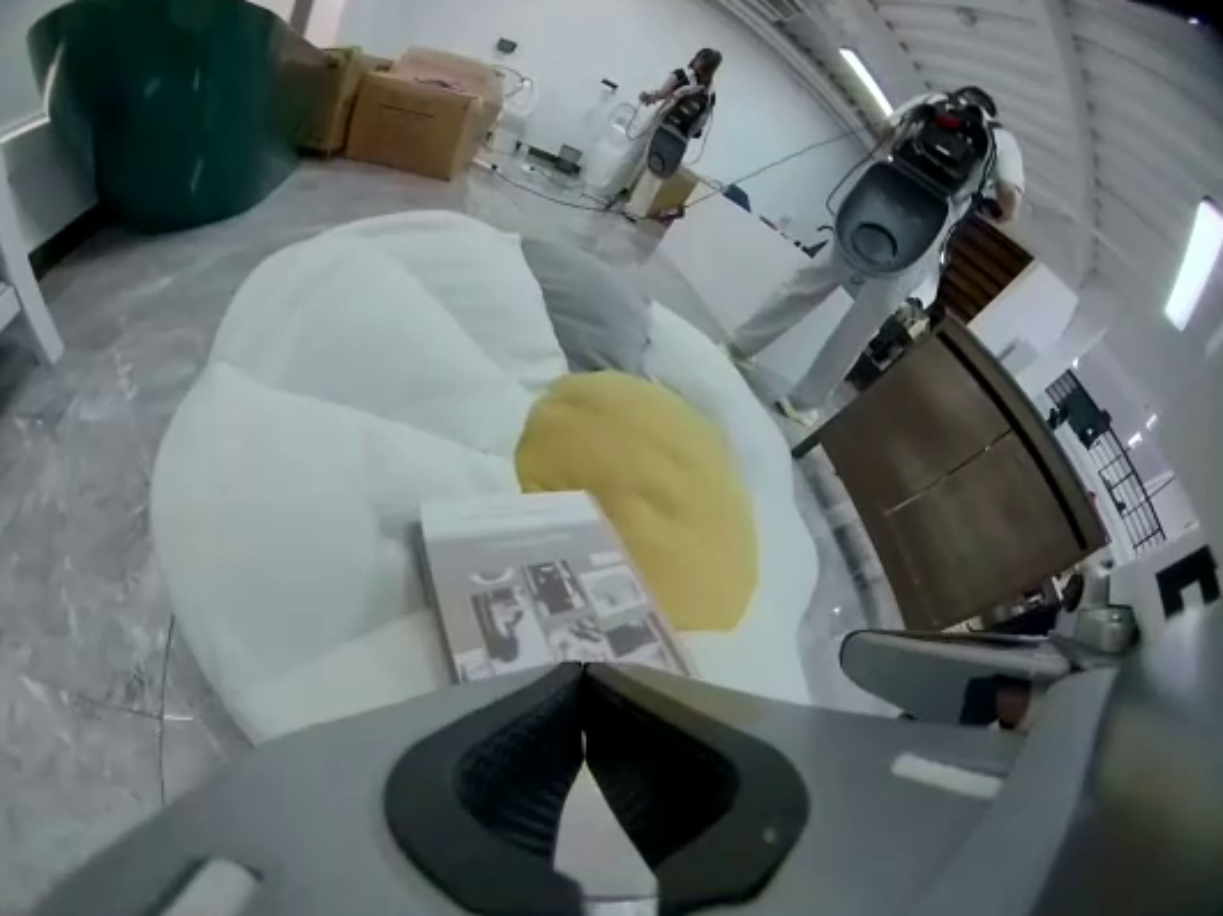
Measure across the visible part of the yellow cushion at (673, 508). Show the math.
Real size ≈ 35.3 cm
Edge pixels: (548, 394), (756, 583)
Apparent size = √((756 - 548)² + (583 - 394)²) = 281 px
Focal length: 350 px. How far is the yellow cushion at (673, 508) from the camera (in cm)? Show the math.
Distance from the camera = focal length · real size / apparent size = 350 · 35.3 / 281 = 44.0 cm
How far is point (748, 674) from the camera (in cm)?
33.1
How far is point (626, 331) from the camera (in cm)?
55.7
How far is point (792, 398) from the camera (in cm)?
144.1
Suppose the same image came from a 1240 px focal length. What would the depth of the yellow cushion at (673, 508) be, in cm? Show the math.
Distance from the camera = focal length · real size / apparent size = 1240 · 35.3 / 281 = 155.8 cm
